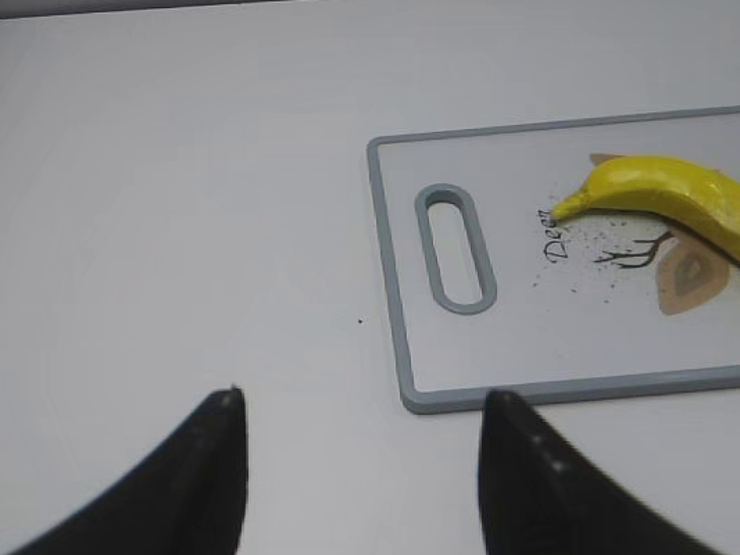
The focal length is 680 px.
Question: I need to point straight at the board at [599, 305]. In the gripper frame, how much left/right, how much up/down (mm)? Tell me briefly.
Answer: You'd move 144 mm to the right and 96 mm down.

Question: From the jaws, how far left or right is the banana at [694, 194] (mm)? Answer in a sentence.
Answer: Centering the tool tip on the banana at [694, 194] calls for a sideways translation of 209 mm to the right.

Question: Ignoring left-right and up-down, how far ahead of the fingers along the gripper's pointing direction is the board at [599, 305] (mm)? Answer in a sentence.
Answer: Depth-wise, along the approach, the board at [599, 305] lies in front of the fingers by 274 mm.

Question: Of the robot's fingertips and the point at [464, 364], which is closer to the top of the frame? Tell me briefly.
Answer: The point at [464, 364] is closer to the top edge than the robot's fingertips.

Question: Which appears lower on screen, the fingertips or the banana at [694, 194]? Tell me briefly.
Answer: In the 2D image, the fingertips appear lower than the banana at [694, 194].

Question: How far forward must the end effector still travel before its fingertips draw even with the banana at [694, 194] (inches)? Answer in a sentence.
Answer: Looking down the gripper's axis, the fingertips are behind the banana at [694, 194] by 12.3 in.

